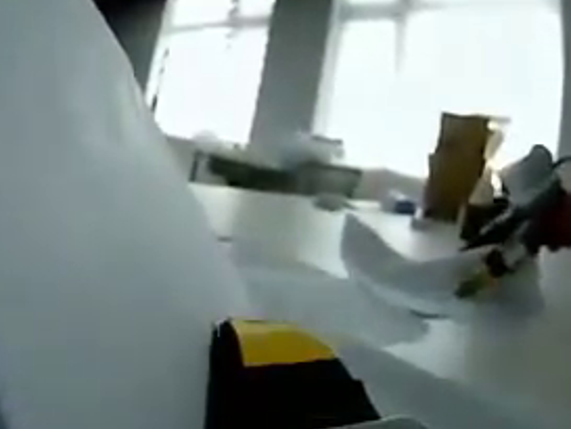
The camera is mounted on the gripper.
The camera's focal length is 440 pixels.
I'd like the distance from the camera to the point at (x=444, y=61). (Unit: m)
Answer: 2.607 m
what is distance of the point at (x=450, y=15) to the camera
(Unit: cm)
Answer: 256.4 cm
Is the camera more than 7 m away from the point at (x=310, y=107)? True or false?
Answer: False
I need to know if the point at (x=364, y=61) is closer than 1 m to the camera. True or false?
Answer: False
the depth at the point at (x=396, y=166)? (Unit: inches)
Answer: 111.0 in
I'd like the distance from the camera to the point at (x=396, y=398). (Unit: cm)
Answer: 24.5 cm
